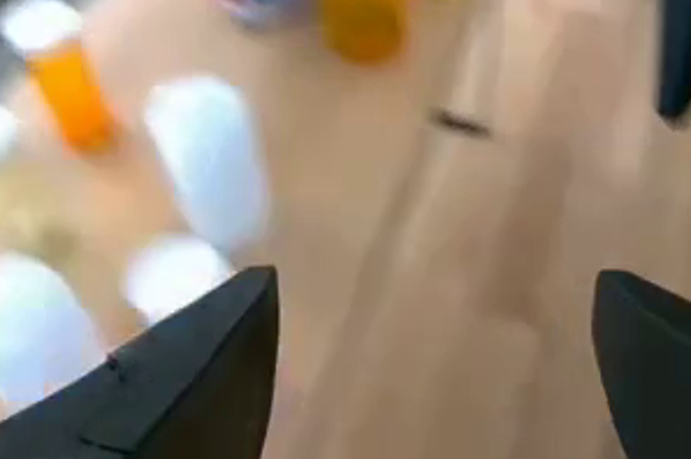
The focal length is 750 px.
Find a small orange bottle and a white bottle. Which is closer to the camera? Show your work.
Small orange bottle: at (40, 26), depth ≈ 28.6 cm
White bottle: at (200, 119), depth ≈ 25.0 cm
Depths: 25.0 < 28.6
Answer: white bottle
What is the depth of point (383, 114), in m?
0.326
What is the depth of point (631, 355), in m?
0.093
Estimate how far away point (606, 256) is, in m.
0.448
